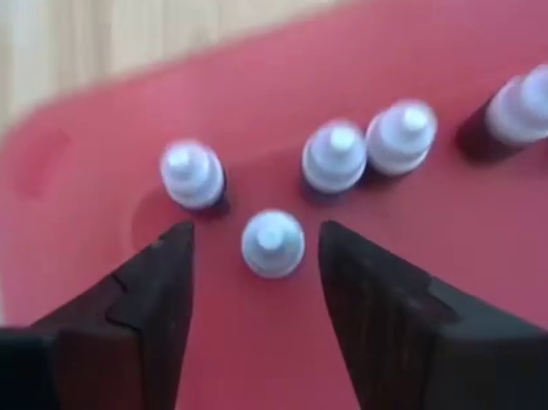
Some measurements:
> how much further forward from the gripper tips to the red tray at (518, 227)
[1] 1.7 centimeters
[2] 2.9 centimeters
2
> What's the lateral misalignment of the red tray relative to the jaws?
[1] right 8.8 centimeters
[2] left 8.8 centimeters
1
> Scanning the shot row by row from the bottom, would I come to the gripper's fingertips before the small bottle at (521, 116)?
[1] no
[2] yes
2
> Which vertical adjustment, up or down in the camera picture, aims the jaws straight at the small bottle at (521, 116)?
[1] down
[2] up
2
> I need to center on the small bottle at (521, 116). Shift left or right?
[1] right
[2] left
1
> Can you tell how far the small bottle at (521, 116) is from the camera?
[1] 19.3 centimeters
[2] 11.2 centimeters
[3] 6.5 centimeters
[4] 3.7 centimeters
2
